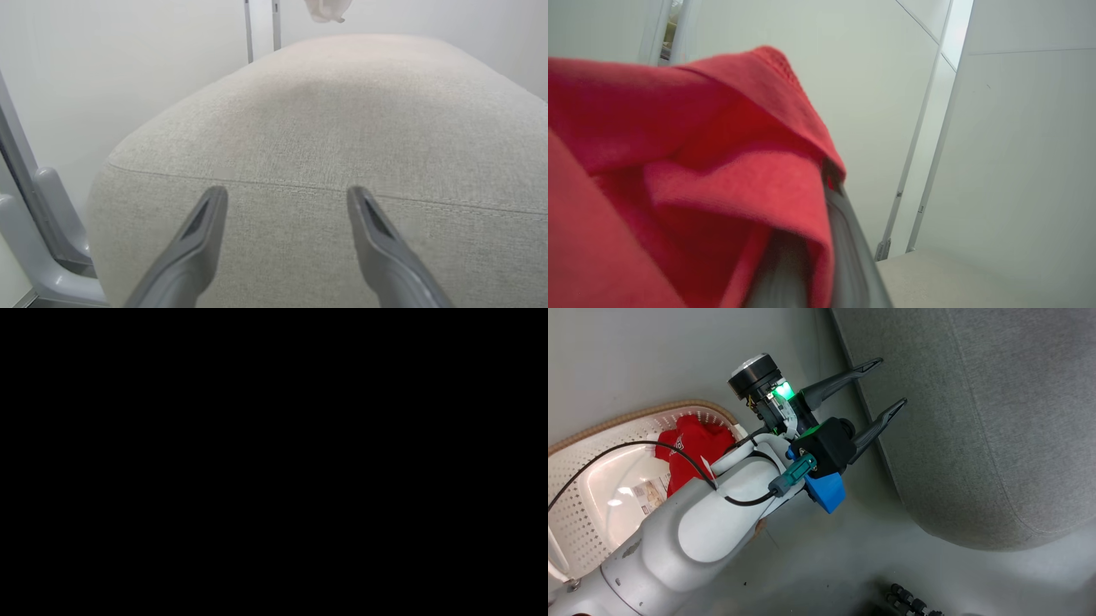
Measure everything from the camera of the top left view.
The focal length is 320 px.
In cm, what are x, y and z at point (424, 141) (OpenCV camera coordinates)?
(12.9, -1.1, 26.5)

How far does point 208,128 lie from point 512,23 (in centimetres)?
132.0

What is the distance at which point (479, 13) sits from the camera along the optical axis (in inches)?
44.53

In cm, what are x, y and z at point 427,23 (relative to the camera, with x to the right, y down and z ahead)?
(58.2, -49.5, 118.6)

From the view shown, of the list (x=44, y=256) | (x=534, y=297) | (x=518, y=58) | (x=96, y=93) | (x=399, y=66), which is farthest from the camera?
(x=518, y=58)

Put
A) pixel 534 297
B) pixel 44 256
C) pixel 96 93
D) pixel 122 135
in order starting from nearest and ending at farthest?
pixel 534 297, pixel 44 256, pixel 96 93, pixel 122 135

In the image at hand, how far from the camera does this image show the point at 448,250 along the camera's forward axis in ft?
0.70

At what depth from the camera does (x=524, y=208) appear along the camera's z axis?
0.684 feet

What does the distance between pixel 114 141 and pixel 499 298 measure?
2.313 ft

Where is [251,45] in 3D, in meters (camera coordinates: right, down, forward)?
(-0.094, -0.467, 1.398)

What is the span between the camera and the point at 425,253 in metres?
0.22

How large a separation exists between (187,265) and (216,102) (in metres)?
0.33

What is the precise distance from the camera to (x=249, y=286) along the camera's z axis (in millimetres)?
272

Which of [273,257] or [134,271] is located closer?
[273,257]

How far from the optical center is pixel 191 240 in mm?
83

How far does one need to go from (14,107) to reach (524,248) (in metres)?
0.64

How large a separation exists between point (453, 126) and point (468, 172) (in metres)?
0.06

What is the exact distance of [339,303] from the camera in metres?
0.25

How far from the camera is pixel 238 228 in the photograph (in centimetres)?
26.3

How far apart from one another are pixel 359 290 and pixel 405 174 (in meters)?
0.10

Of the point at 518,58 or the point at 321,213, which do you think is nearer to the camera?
the point at 321,213

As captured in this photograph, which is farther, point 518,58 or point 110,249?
point 518,58

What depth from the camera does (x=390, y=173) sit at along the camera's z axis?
0.24 m
